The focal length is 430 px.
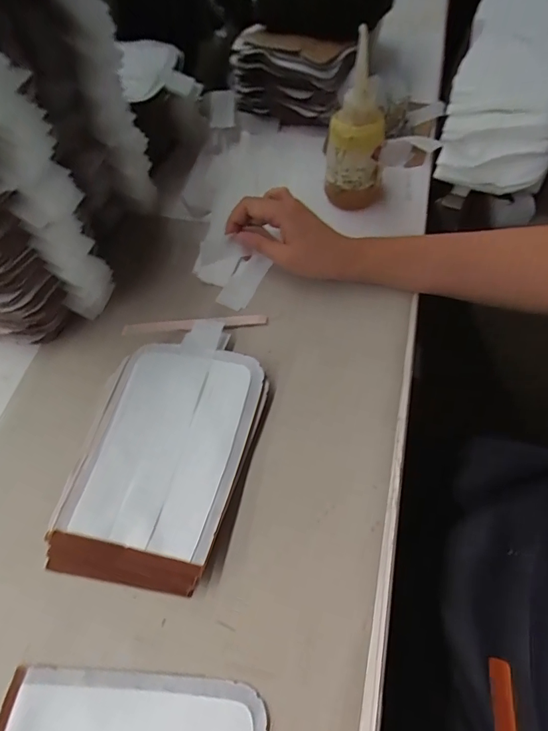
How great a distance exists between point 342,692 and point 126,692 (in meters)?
0.151

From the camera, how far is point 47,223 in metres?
0.363

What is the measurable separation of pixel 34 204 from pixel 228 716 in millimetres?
403

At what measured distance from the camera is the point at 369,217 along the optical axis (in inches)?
20.20

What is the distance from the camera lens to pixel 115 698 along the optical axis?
0.303 m

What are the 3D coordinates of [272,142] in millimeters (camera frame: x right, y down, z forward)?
(-2, -297, 575)

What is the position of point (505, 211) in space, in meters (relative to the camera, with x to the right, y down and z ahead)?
(0.272, -0.181, 0.508)

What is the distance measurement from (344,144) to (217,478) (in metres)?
0.347

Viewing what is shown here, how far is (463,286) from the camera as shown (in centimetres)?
42.3

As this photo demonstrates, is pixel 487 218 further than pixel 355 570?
Yes

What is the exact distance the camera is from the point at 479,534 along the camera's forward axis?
1.392 feet

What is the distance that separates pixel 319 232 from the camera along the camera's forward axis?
427 millimetres

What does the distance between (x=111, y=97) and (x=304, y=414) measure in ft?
1.176

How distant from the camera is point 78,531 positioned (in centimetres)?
33.6

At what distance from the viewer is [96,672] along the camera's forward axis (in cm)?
31.1

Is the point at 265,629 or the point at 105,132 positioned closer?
the point at 265,629

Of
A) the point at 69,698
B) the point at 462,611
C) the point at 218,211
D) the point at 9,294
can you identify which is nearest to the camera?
the point at 69,698

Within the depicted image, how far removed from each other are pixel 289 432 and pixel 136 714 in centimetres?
22.9

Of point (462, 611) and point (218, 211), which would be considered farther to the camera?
point (218, 211)

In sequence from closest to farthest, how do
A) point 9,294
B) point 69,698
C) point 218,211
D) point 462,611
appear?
point 69,698
point 9,294
point 462,611
point 218,211

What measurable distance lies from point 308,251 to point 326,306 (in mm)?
58

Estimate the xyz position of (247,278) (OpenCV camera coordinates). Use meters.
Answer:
(-0.027, -0.091, 0.453)

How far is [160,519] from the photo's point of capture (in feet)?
1.111
